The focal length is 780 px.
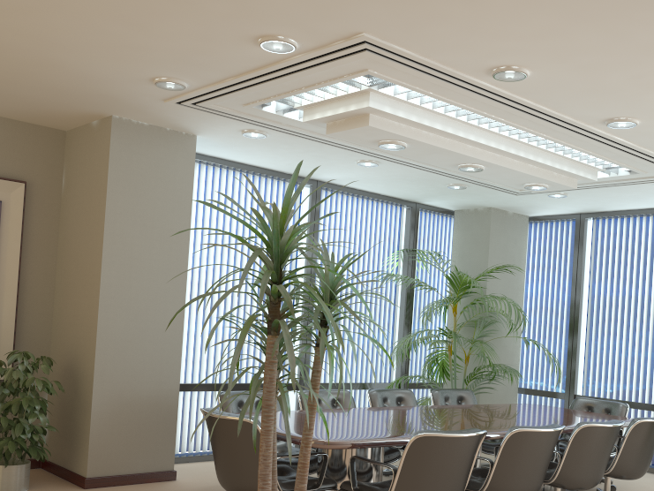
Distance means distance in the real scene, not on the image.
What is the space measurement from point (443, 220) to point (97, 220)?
5.08 meters

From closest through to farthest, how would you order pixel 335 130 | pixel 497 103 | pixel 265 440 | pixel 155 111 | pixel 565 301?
1. pixel 265 440
2. pixel 497 103
3. pixel 335 130
4. pixel 155 111
5. pixel 565 301

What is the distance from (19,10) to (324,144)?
306 centimetres

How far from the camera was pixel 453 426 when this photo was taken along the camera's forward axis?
572 centimetres

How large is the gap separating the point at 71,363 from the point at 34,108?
2.12 meters

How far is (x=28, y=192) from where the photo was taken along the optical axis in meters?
6.97

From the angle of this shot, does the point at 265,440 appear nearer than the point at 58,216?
Yes

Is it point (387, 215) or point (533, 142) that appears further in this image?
point (387, 215)

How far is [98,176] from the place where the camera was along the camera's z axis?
660cm

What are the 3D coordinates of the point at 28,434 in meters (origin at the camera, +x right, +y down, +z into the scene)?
(-2.31, 1.47, 5.99)

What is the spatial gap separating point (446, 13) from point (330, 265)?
1.71 metres

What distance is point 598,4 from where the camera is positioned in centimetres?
373

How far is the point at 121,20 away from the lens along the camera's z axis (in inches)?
174

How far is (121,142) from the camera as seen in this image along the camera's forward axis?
655 cm

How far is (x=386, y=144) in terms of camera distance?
5913 mm

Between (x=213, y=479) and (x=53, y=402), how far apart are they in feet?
5.14

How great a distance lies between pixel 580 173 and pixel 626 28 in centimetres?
318

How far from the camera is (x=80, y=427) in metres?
6.39

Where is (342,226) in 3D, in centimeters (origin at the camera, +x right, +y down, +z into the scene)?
(18, -22, 910)

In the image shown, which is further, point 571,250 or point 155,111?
point 571,250

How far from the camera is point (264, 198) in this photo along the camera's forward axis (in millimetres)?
8467

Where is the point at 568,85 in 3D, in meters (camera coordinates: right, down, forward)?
(1.51, -0.99, 4.91)

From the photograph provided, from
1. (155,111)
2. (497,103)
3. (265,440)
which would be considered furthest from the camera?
(155,111)
